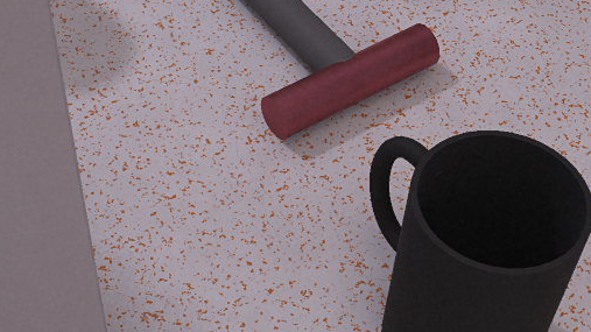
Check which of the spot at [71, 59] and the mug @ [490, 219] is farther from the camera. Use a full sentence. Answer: Comparing the spot at [71, 59] with the mug @ [490, 219], the object at greater depth is the spot at [71, 59].
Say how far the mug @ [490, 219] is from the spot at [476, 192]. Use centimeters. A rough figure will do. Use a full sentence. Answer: The mug @ [490, 219] and the spot at [476, 192] sit about 2 centimeters from each other.
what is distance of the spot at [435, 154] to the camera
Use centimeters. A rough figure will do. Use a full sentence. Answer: Seen from the camera, the spot at [435, 154] lies at a depth of 47 centimeters.
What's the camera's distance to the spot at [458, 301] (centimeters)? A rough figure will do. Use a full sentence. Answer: The spot at [458, 301] sits 45 centimeters from the camera.
